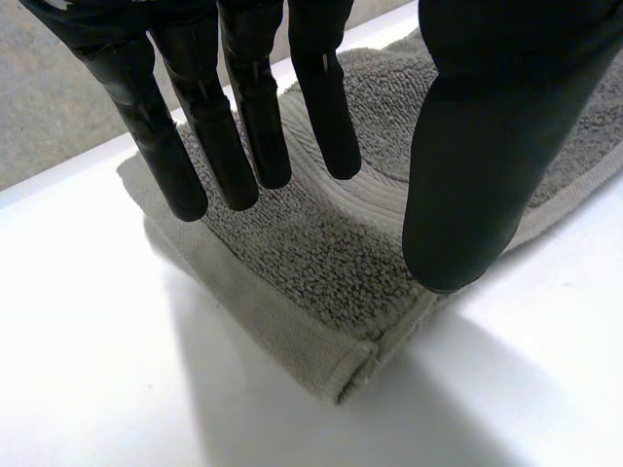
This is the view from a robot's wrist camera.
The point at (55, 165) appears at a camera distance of 60.3 cm.
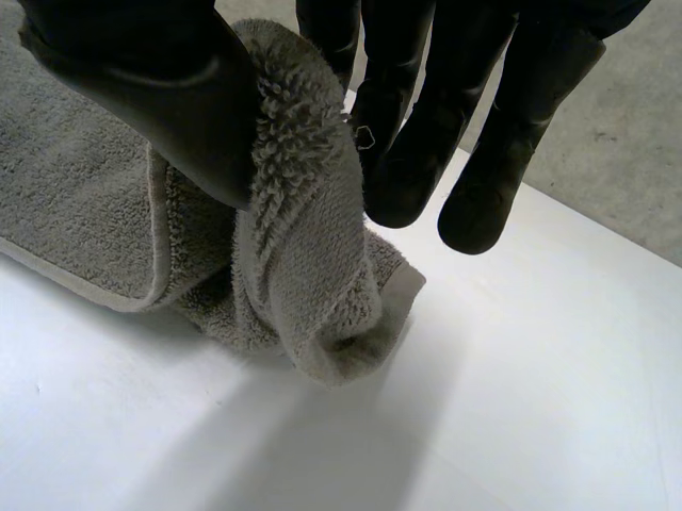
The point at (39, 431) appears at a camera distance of 15.6 cm.
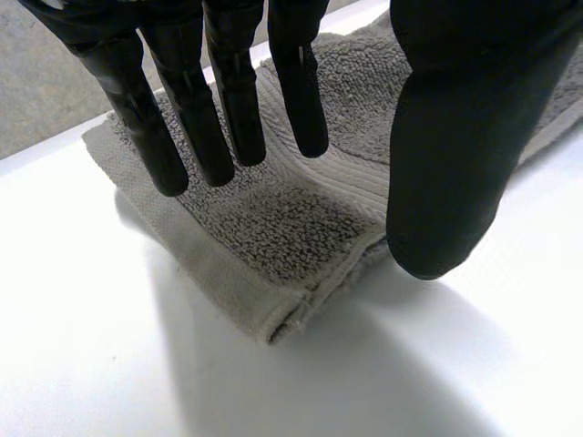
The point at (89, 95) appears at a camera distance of 60.5 cm.
